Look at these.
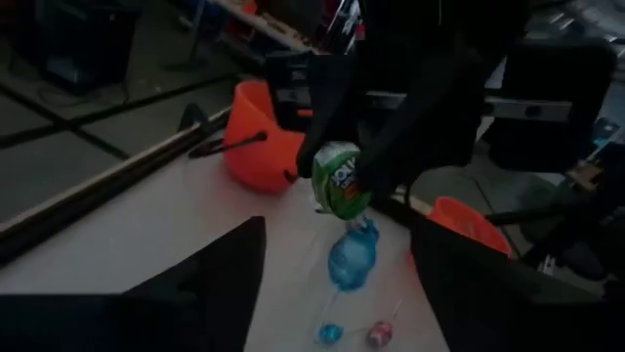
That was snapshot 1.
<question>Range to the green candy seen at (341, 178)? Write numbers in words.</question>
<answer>Thirteen centimetres</answer>
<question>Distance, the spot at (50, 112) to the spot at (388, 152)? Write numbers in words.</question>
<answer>Two hundred seventeen centimetres</answer>
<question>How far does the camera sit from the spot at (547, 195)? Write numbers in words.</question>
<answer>Five hundred centimetres</answer>
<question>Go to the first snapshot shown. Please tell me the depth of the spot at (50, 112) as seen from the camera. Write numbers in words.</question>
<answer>One hundred seventy centimetres</answer>
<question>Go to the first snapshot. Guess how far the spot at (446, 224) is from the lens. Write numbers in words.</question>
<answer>Fifty-two centimetres</answer>
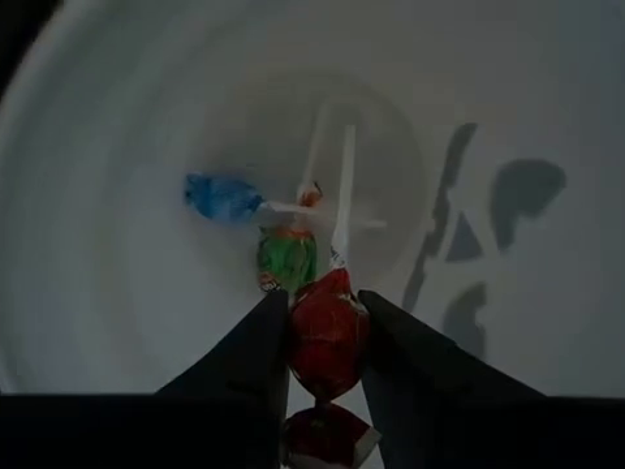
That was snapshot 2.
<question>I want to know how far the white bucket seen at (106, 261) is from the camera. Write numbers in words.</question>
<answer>Twenty centimetres</answer>
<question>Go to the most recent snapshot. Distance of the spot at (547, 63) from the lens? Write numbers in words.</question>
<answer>Nineteen centimetres</answer>
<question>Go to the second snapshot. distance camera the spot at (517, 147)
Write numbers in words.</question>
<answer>Twenty centimetres</answer>
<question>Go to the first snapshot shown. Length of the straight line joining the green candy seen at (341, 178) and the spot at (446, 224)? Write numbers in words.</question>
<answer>Forty-five centimetres</answer>
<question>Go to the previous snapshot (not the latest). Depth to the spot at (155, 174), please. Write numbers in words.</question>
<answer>Forty-six centimetres</answer>
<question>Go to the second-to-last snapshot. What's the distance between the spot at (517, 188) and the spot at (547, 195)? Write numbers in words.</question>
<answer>Seventy-five centimetres</answer>
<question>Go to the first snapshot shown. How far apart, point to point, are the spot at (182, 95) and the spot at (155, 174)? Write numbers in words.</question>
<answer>Two hundred thirty-five centimetres</answer>
